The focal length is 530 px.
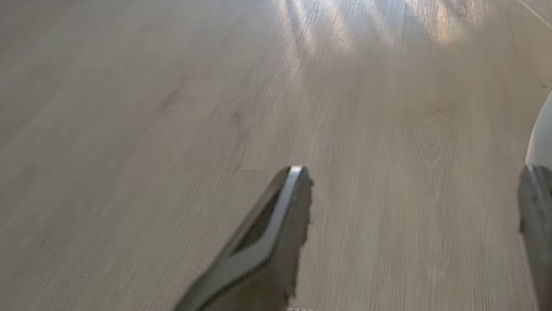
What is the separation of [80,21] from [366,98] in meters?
0.889

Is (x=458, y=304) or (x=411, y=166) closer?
(x=458, y=304)

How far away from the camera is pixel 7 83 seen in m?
1.309

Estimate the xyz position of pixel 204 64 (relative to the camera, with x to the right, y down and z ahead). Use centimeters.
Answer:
(-15.4, -20.7, 123.4)

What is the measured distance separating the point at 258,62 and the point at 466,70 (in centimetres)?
46.3

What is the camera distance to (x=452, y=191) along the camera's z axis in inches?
30.67

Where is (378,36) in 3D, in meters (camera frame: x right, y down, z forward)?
(0.235, -0.278, 1.197)

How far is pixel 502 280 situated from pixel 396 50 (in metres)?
0.635

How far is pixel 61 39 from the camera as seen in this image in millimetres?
1453

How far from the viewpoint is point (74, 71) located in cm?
129.9

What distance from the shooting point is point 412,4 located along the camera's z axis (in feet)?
4.251

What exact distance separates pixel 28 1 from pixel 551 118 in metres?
1.633

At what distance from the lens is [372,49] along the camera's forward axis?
1.154m

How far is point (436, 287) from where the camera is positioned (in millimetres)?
662

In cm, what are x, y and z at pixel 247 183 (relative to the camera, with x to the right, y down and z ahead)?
(-4.2, 4.4, 89.2)

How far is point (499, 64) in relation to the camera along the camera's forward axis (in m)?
1.020

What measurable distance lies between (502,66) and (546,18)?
0.251m

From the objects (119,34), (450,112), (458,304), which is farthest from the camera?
(119,34)

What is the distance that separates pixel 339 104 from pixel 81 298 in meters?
0.512

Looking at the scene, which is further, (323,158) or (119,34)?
(119,34)

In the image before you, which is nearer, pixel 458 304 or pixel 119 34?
pixel 458 304

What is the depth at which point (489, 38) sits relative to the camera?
1101mm

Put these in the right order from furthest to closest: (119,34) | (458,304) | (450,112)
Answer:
(119,34), (450,112), (458,304)
